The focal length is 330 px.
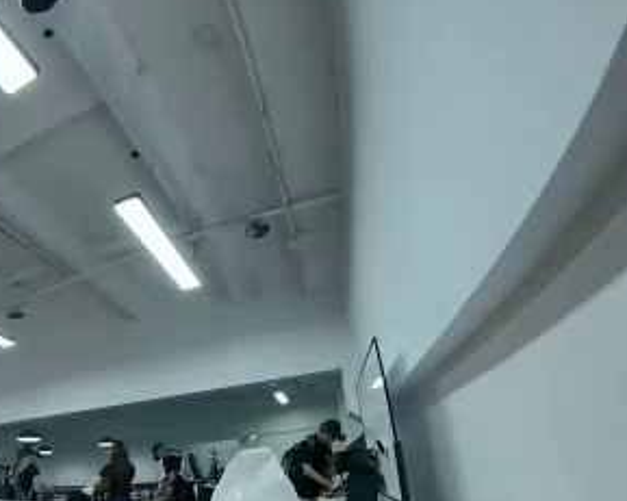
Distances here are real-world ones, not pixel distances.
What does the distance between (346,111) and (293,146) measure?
51.0 centimetres

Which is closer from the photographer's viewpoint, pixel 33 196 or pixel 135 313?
pixel 33 196

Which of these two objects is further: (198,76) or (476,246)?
(198,76)

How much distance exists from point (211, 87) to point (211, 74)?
88 millimetres

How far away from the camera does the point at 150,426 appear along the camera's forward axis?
439.8 centimetres

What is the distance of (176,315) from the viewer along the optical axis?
4.067 metres

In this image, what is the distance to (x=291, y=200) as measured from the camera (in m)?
2.844

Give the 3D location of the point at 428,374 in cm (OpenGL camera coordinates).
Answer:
(65.1, -63.0, -170.3)

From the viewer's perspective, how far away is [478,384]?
121.4cm

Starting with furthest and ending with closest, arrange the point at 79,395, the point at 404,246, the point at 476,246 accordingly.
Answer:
the point at 79,395, the point at 404,246, the point at 476,246

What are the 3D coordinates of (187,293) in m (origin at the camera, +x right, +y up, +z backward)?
(-1.592, -0.494, -3.995)

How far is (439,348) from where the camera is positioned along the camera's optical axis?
1.325 meters

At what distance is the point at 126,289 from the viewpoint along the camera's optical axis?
11.779 ft

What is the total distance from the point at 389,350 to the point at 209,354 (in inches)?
100.68

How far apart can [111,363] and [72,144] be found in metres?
2.983

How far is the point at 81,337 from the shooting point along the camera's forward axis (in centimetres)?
390.1

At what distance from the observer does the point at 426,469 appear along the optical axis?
72.12 inches

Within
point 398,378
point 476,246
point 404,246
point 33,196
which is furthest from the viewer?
point 33,196

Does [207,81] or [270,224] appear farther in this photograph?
[270,224]

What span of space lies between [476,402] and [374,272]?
1.097 meters

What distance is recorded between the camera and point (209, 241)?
3051 mm

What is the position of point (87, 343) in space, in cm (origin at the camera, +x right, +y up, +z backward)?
(-320.9, -114.3, -385.3)

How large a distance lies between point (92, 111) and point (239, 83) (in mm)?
1002
